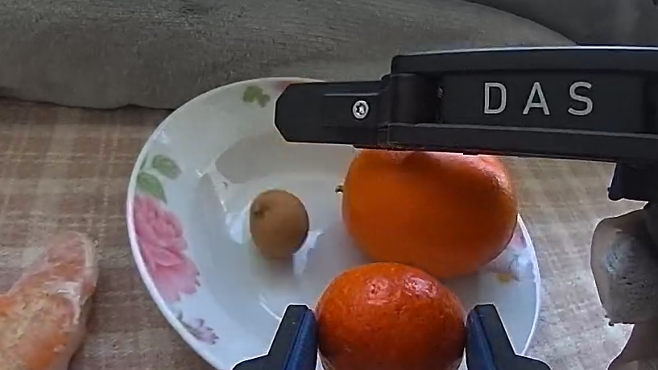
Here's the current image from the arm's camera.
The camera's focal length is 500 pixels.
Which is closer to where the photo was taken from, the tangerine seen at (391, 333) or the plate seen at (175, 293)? The tangerine.
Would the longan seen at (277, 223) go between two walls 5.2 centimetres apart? yep
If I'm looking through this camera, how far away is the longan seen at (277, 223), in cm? Close to 19.3 centimetres.
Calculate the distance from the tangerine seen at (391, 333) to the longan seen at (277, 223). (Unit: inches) Around 4.0 inches, point to point.
